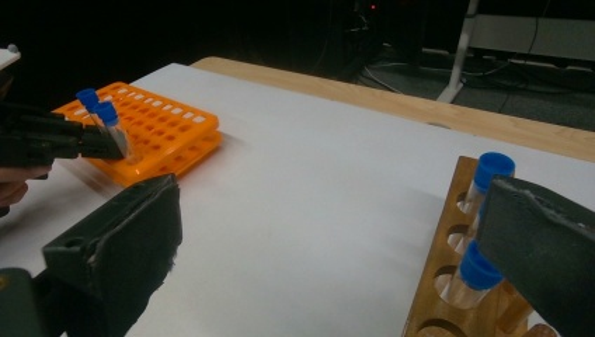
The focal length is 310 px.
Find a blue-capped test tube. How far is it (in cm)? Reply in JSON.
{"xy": [104, 108], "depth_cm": 27.3}
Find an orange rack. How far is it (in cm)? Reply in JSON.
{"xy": [174, 135], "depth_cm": 35.2}
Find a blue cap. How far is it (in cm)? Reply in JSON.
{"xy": [497, 164], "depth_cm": 15.2}
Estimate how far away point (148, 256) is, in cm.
7.1
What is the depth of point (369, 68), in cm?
194.1
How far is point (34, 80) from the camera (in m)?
0.897
